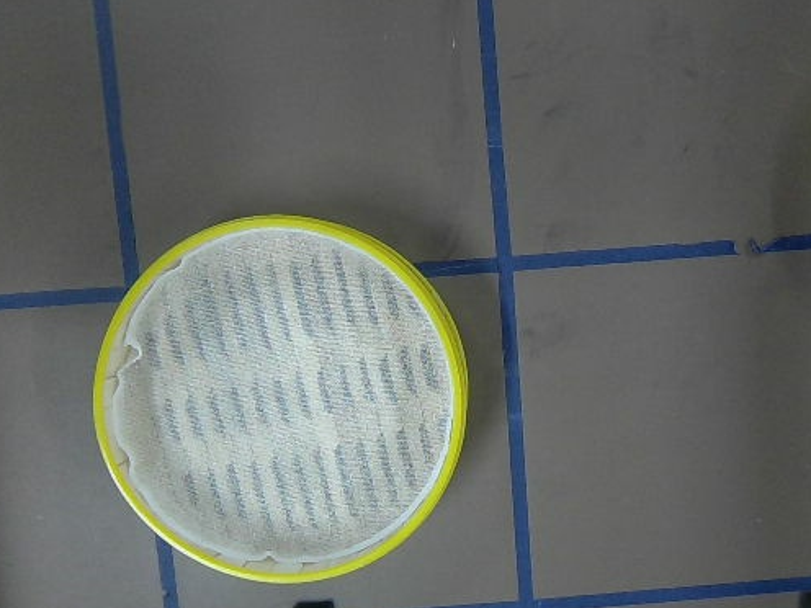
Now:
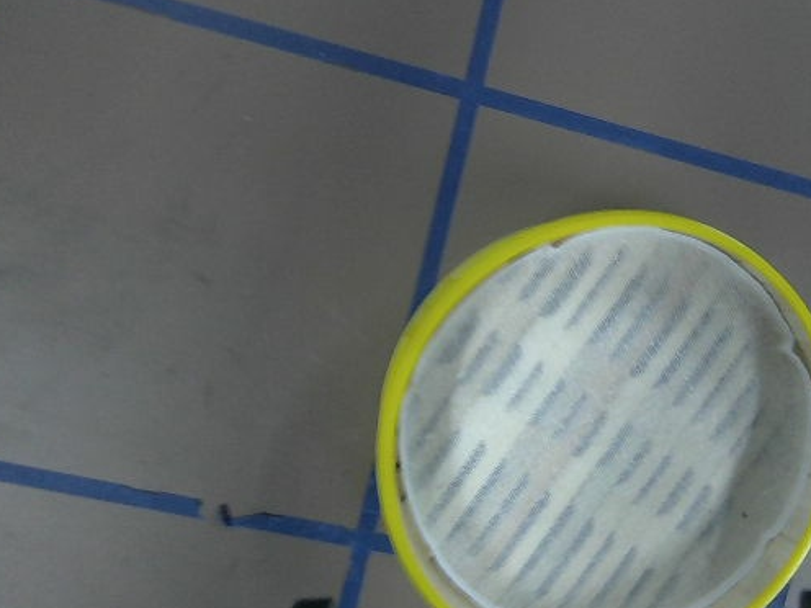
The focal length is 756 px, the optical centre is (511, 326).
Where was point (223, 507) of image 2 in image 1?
[750, 241]
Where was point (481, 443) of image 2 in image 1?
out of view
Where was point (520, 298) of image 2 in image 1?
out of view
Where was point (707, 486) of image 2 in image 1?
out of view
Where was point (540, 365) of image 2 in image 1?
out of view
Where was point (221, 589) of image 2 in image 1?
[766, 303]
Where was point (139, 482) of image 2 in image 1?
[687, 239]
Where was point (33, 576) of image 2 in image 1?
[632, 329]
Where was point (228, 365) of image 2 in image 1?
[726, 132]
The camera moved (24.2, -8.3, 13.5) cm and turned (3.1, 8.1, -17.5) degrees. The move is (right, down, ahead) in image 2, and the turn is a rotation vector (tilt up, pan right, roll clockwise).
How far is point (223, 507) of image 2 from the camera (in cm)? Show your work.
In image 1: (750, 241)
Lens distortion: small
With the camera's turn undone = (750, 241) rotated by (-3.1, -8.1, 17.5) degrees = (646, 341)
Shift in x = 646 - 223 = 423 px
Pixels from centre = 646 - 511 = 135 px
Depth = (focal length * move right - pixels from centre * move ahead) / shift = (756 * 24.2 - 135 * 13.5) / 423 = (18295.2 - 1822.5) / 423 = 16472.7 / 423 = 38.9 cm
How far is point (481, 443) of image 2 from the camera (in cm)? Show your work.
In image 1: out of view, so can't triangulate
Depth by eye ~ 38.1 cm
